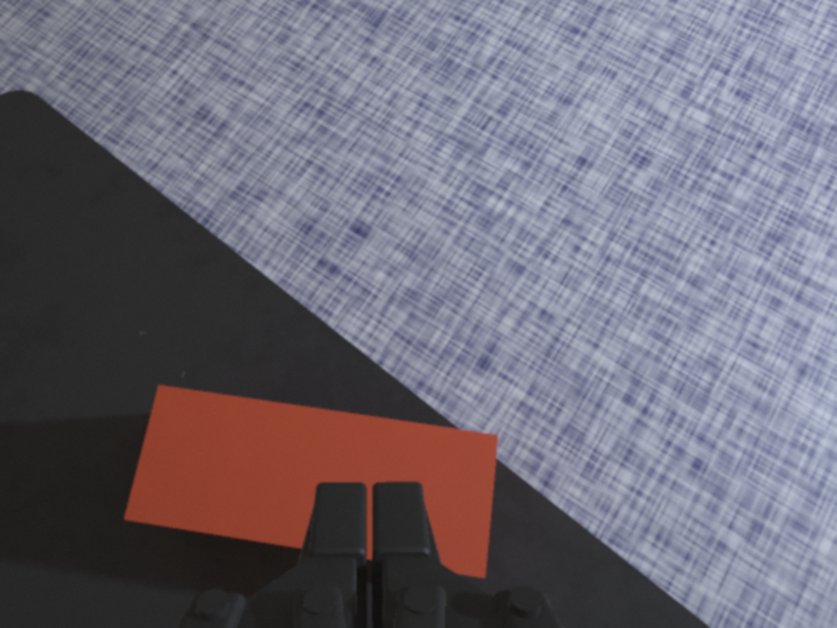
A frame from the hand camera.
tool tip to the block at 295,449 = 98 mm
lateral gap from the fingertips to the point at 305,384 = Left by 27 mm
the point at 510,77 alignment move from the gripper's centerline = Right by 69 mm, up by 66 mm
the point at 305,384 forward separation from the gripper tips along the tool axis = 148 mm
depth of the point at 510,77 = 334 mm
